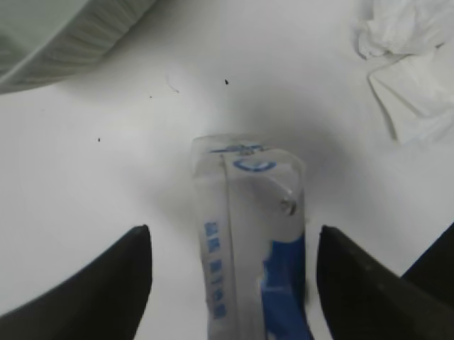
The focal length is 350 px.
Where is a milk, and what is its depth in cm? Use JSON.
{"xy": [248, 234], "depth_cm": 10.8}
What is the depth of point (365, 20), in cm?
21.0
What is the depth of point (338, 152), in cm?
22.0
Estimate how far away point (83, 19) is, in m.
0.117
